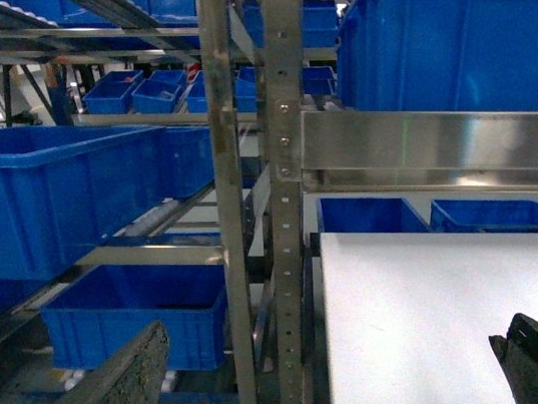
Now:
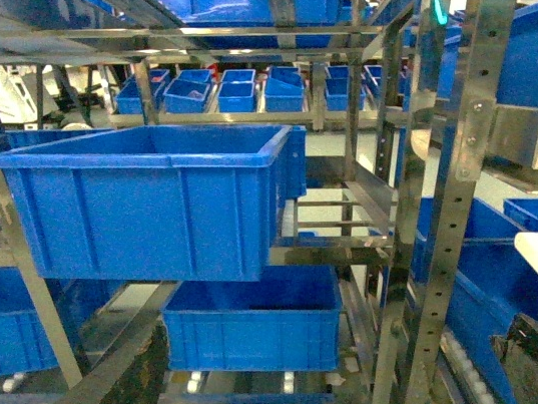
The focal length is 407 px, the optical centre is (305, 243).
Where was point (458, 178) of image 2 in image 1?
[280, 178]
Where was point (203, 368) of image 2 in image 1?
[87, 366]
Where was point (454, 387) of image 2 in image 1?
[311, 388]
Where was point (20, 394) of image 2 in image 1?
out of view
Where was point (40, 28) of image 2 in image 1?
out of view
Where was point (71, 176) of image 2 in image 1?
out of view
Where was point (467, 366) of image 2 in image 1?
hidden
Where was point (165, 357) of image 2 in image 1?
on the gripper
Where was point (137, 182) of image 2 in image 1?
out of view
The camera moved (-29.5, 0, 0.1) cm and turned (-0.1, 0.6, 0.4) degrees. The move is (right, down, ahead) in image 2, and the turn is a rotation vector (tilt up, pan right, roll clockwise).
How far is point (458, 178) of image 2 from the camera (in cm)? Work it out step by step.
Match in image 1: (280, 178)
Lens distortion: small
Corrected for the turn = (280, 178) rotated by (0.1, -0.6, -0.4) degrees = (275, 177)
Shift in x = 275 - 458 = -183 px
Pixels from centre = 275 - 305 = -30 px
Depth = (focal length * move right - pixels from centre * move ahead) / shift = (407 * (-29.5) - (-30) * 0.1) / (-183) = (-12006.5 - (-3)) / (-183) = -12003.5 / (-183) = 65.6 cm
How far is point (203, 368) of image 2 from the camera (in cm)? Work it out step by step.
Match in image 1: (87, 366)
Lens distortion: small
Corrected for the turn = (87, 366) rotated by (0.1, -0.6, -0.4) degrees = (82, 367)
Shift in x = 82 - 203 = -121 px
Pixels from centre = 82 - 305 = -223 px
Depth = (focal length * move right - pixels from centre * move ahead) / shift = (407 * (-29.5) - (-223) * 0.1) / (-121) = (-12006.5 - (-22.3)) / (-121) = -11984.2 / (-121) = 99.0 cm
